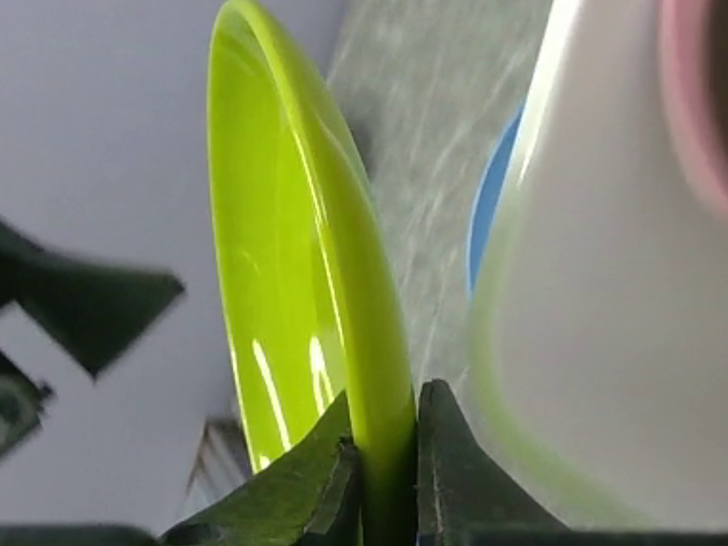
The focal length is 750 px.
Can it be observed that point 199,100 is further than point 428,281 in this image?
Yes

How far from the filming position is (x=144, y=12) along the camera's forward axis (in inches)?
26.56

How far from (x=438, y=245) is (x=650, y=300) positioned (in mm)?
303

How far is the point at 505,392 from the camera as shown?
0.655ft

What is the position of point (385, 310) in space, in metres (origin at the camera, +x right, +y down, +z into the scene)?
(0.003, 0.006, 0.112)

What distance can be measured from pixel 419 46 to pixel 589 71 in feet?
1.330

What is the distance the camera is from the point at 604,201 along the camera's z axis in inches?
8.41

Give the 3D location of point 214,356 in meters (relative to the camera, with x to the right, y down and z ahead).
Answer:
(-0.155, 0.088, 0.801)

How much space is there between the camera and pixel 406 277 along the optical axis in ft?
1.816

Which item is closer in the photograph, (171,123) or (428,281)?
(428,281)

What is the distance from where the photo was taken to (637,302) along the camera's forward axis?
22.4 centimetres

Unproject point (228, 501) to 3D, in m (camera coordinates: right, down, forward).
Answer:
(-0.015, 0.026, 0.086)

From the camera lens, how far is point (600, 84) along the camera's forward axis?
206 mm

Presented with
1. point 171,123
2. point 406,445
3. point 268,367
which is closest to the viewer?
point 406,445

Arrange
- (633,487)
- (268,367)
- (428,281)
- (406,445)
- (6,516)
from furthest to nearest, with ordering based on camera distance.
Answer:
(6,516)
(428,281)
(268,367)
(633,487)
(406,445)

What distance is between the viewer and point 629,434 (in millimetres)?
197

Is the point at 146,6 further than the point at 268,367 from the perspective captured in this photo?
Yes

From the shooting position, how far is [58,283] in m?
0.344

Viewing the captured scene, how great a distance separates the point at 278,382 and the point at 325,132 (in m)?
0.128

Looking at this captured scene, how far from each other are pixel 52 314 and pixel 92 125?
37.5 cm

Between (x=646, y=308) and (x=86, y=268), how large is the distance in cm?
23.6

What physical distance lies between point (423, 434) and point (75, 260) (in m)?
0.272

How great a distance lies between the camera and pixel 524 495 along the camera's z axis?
0.278 feet
